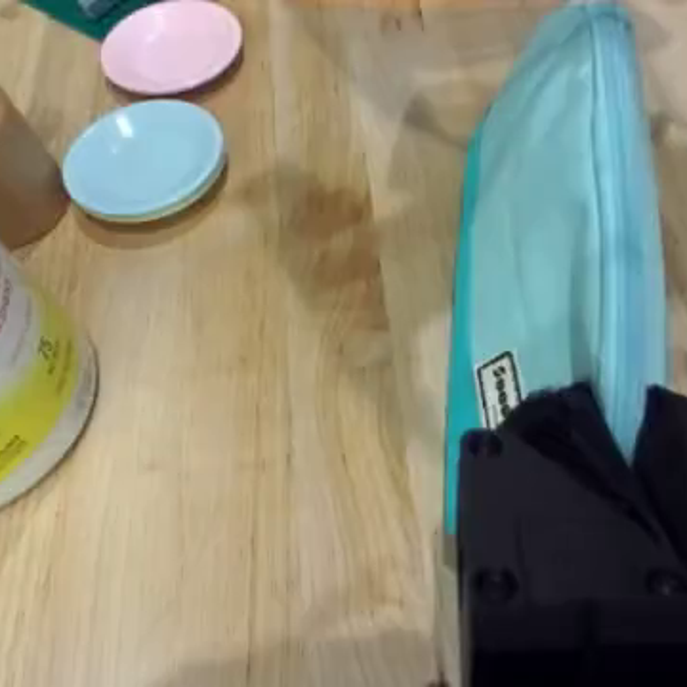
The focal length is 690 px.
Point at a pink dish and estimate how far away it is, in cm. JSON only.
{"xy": [170, 48], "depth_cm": 39.9}
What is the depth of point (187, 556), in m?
0.262
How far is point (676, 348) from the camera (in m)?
0.298
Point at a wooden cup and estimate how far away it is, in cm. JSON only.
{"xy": [0, 172], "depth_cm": 30.9}
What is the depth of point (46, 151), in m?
0.339
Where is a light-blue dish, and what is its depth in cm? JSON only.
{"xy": [144, 159], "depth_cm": 35.0}
